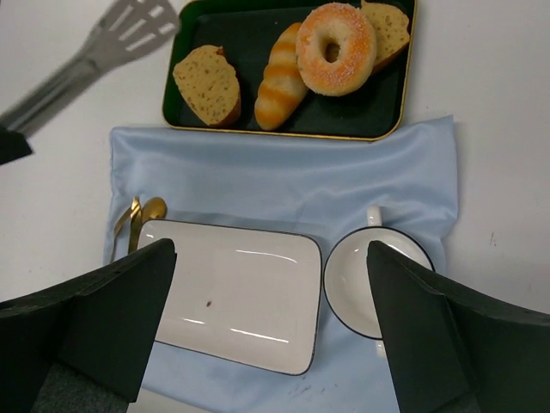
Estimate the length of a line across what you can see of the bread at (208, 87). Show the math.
Actual span ≈ 7.7 cm
Edges: (185, 100), (236, 74)
Apparent span = √((236 − 185)² + (100 − 74)²) = 57 px
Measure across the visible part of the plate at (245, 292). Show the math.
Actual span ≈ 15.3 cm
Edges: (220, 356), (233, 228)
Apparent span = √((233 − 220)² + (356 − 228)²) = 129 px
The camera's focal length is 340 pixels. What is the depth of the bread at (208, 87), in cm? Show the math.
Distance from the camera = focal length × actual span / apparent span = 340 × 7.7 / 57 = 45.9 cm
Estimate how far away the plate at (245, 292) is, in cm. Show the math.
Distance from the camera = focal length × actual span / apparent span = 340 × 15.3 / 129 = 40.3 cm
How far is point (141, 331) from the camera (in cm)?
11.5
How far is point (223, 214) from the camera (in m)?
0.437
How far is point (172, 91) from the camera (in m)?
0.463
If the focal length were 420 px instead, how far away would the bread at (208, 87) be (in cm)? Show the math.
Distance from the camera = focal length × actual span / apparent span = 420 × 7.7 / 57 = 56.7 cm
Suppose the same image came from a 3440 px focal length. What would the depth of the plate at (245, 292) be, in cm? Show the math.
Distance from the camera = focal length × actual span / apparent span = 3440 × 15.3 / 129 = 408.0 cm
